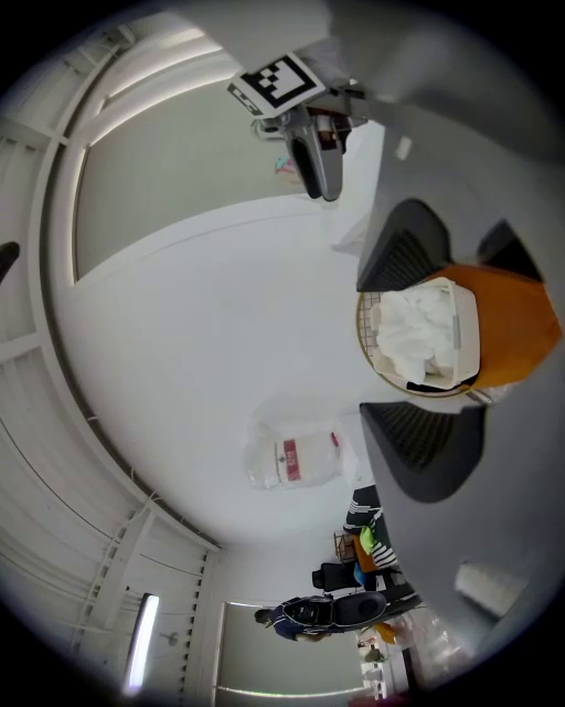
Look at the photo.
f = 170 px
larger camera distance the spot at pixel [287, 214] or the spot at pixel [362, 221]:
the spot at pixel [287, 214]
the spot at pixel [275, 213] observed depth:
53.6cm
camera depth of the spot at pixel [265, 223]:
55.0cm
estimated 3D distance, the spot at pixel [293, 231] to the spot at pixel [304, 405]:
75.8cm
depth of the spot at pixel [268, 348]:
70.0cm
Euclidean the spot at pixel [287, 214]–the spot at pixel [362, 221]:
32.3cm
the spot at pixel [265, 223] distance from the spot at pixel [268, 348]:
50.4cm
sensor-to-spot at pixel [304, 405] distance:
78.1cm
